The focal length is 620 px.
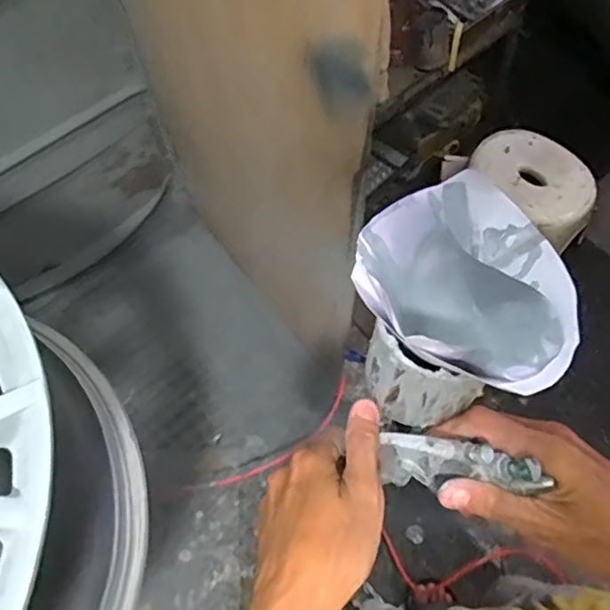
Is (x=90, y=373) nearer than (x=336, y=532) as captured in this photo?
No

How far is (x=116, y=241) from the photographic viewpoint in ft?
4.841

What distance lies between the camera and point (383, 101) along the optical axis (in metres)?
1.197

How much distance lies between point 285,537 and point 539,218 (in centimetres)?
123.9

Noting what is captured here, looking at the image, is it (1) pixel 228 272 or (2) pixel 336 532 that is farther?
(1) pixel 228 272

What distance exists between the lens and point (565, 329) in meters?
0.325

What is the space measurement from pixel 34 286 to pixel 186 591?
0.728 metres

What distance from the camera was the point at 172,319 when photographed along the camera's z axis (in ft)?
5.091

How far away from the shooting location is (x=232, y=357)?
61.99 inches

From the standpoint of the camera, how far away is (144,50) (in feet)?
3.649

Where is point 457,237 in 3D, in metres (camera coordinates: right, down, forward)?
(0.089, -0.039, 0.365)

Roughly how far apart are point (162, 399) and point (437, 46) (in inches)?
38.24

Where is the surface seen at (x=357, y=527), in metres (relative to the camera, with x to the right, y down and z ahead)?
(0.029, 0.123, 0.344)

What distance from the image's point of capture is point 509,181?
1.433 meters

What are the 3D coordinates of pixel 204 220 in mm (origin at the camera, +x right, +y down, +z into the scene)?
(-264, -224, 1645)

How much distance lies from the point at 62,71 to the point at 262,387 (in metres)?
0.828

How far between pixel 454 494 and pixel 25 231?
1217mm

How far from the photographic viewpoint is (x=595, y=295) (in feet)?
4.859

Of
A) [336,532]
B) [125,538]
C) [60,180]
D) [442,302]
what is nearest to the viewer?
[336,532]

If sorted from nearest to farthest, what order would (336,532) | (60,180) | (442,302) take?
(336,532) < (442,302) < (60,180)

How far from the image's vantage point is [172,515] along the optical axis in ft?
4.417

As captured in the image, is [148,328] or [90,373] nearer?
[90,373]

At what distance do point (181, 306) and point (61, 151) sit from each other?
0.463 metres
